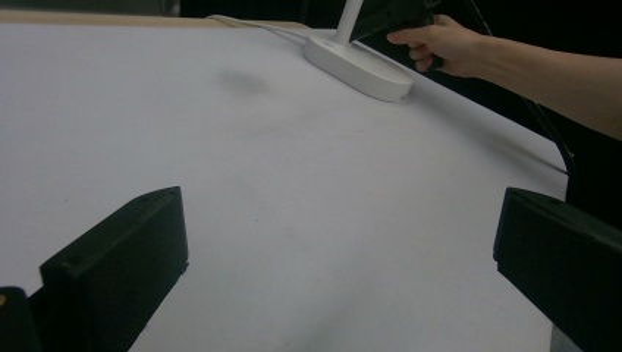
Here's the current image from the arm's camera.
<question>The spot at pixel (499, 43): how much farther than the spot at pixel (382, 233)? Reply in plain English.</question>
<answer>The depth gap between the spot at pixel (382, 233) and the farther spot at pixel (499, 43) is 15.9 centimeters.</answer>
<question>The spot at pixel (50, 27): how much farther than the spot at pixel (47, 116)? Reply in plain English.</question>
<answer>The depth gap between the spot at pixel (47, 116) and the farther spot at pixel (50, 27) is 9.4 centimeters.</answer>
<question>The spot at pixel (344, 138): how much farther than the spot at pixel (87, 220)? Reply in plain English.</question>
<answer>The depth gap between the spot at pixel (87, 220) and the farther spot at pixel (344, 138) is 15.3 centimeters.</answer>
<question>Estimate the camera's range to the spot at pixel (3, 115). Reply in plain English.</question>
<answer>In this image, the depth of the spot at pixel (3, 115) is roughly 21.1 centimeters.</answer>
<question>What is the Euclidean distance between the spot at pixel (499, 43) and the spot at pixel (3, 115)? Reply in plain English.</question>
<answer>The estimated distance from the spot at pixel (3, 115) to the spot at pixel (499, 43) is 49.0 centimeters.</answer>
<question>Roughly how far is the spot at pixel (344, 138) from the spot at pixel (50, 27) in the actual scene? Reply in plain English.</question>
<answer>The spot at pixel (344, 138) and the spot at pixel (50, 27) are 31.4 centimeters apart.</answer>
